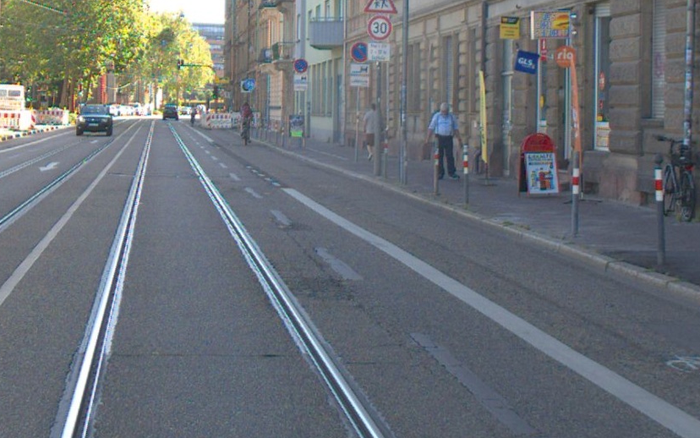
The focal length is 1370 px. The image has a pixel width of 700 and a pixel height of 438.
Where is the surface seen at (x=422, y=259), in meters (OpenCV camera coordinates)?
(0.76, 0.40, 14.78)

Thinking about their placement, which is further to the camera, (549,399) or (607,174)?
(607,174)

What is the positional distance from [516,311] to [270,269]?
3108 millimetres

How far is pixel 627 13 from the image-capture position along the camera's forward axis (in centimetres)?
2308

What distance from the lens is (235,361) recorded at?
27.6ft

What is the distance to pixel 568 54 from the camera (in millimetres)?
25762

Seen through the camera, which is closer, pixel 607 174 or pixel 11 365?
pixel 11 365

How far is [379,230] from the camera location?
59.7ft

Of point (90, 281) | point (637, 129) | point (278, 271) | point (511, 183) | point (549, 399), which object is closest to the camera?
point (549, 399)

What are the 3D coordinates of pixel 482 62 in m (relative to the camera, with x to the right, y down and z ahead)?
(3.18, -3.60, 33.28)

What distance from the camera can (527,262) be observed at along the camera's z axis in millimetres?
15076

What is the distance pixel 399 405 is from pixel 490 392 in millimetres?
710

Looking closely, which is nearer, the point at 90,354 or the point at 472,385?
the point at 472,385

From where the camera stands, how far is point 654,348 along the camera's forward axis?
9773mm

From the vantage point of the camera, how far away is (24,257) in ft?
44.2

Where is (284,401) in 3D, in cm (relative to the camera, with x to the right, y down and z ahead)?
(-35, 92, 735)

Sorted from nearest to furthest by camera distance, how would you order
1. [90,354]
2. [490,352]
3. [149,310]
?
[90,354] < [490,352] < [149,310]

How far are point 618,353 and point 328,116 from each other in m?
52.9

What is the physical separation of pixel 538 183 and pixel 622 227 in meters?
6.43

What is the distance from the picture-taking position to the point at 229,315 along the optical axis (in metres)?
10.2

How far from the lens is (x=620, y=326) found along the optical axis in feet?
35.1

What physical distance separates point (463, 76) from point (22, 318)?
26328 millimetres

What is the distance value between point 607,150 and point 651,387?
16707 millimetres
